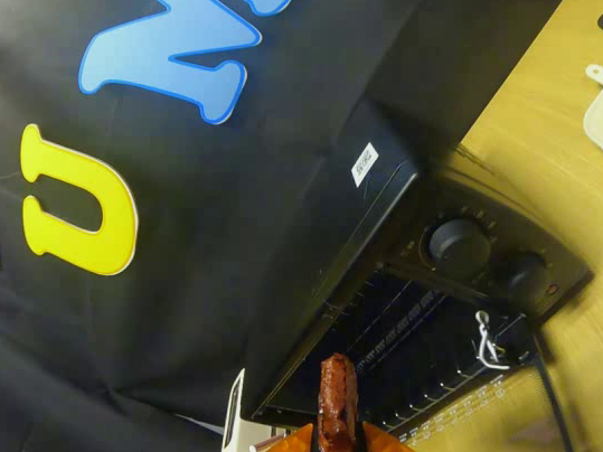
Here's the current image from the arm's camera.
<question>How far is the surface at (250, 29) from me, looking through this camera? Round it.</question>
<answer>approximately 45 cm</answer>
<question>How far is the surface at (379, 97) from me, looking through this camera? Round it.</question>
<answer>approximately 47 cm</answer>
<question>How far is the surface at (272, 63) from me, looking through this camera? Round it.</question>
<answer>approximately 47 cm</answer>
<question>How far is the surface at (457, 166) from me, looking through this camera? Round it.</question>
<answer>approximately 21 cm</answer>
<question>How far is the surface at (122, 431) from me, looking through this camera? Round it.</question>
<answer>approximately 73 cm</answer>
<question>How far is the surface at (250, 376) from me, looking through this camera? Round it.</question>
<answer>approximately 38 cm</answer>
